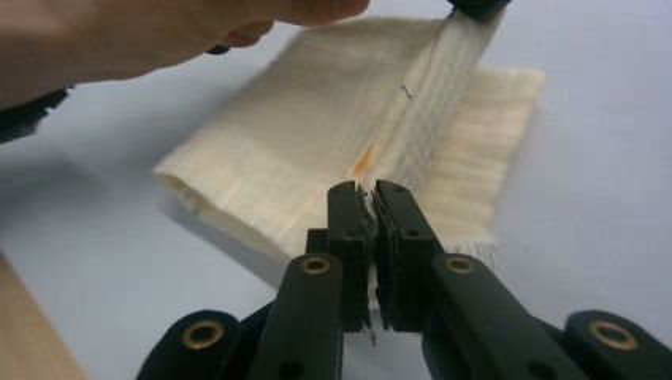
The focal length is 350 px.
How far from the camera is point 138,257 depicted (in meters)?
0.172

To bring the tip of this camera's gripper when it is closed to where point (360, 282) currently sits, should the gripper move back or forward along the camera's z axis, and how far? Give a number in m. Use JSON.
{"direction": "back", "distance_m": 0.033}

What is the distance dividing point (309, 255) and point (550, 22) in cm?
23.3

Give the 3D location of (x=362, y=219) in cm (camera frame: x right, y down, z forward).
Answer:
(0.7, 0.7, 8.8)

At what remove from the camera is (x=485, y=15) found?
128mm

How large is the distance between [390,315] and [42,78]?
0.586ft

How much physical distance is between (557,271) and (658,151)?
8.1cm

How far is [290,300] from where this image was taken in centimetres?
6.3

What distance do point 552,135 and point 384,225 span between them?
133mm

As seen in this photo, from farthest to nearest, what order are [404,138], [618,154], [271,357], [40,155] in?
[40,155], [618,154], [404,138], [271,357]

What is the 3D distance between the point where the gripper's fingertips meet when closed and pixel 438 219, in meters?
0.043

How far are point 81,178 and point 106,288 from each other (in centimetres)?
8.4

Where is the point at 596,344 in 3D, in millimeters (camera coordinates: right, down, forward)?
(41, 24, 54)

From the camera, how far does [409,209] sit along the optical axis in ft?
0.290

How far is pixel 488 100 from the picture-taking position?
7.27 inches

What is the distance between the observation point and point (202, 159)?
162mm

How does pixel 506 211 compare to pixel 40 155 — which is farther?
pixel 40 155

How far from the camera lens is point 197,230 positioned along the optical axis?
6.88 inches

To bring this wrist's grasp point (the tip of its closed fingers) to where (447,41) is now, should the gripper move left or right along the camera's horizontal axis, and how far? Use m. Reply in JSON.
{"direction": "right", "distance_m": 0.031}

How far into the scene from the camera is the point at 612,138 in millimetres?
164

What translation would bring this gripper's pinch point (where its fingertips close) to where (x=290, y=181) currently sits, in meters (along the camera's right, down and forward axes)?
(-0.028, -0.012, 0.037)

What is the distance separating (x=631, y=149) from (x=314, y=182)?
5.84 inches

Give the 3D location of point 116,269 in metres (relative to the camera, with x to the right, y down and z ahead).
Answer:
(-0.109, 0.040, 0.171)

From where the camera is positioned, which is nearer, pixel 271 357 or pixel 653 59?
pixel 271 357

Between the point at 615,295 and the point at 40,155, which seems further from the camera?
the point at 40,155

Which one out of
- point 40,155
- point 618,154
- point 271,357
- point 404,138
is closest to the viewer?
point 271,357

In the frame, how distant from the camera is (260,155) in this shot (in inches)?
6.37
